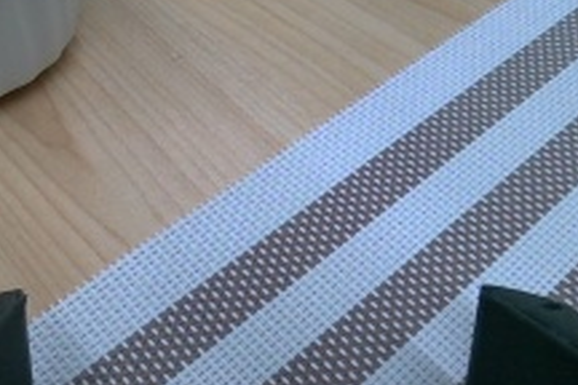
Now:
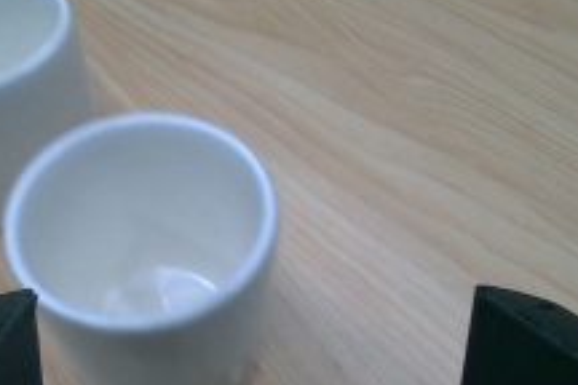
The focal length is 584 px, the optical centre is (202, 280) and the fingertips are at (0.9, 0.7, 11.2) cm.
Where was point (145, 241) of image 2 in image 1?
out of view
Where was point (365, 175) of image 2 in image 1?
out of view
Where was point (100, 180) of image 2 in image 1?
out of view
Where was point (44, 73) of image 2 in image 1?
out of view
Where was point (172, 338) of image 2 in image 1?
out of view
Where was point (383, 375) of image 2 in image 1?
[232, 61]
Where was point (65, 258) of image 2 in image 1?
out of view
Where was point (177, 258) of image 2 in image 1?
out of view
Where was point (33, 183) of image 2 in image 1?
out of view
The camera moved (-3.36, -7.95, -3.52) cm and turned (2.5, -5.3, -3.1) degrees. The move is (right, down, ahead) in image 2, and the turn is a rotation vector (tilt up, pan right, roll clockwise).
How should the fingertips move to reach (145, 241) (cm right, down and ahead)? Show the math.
In image 1: out of view, so can't triangulate
Depth ≈ 19.2 cm
Right of the camera = (x - centre x) * depth / focal length = (145 - 202) * 19.2 / 584 = -1.9 cm
Down from the camera = (y - centre y) * depth / focal length = (241 - 280) * 19.2 / 584 = -1.3 cm
From the fingertips = (right, down, depth) - fingertips = (-1.9, -1.3, 19.2) - (0.9, 0.7, 11.2) = (-2.8, -2.0, 8.0) cm
Between the fingers? no
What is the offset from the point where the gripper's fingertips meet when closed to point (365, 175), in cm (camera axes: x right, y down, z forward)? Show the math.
In image 1: out of view, so can't triangulate
Depth ≈ 22.9 cm
Right of the camera = (x - centre x) * depth / focal length = (365 - 202) * 22.9 / 584 = 6.4 cm
Down from the camera = (y - centre y) * depth / focal length = (175 - 280) * 22.9 / 584 = -4.1 cm
From the fingertips = (right, down, depth) - fingertips = (6.4, -4.1, 22.9) - (0.9, 0.7, 11.2) = (5.5, -4.8, 11.7) cm
Between the fingers? no
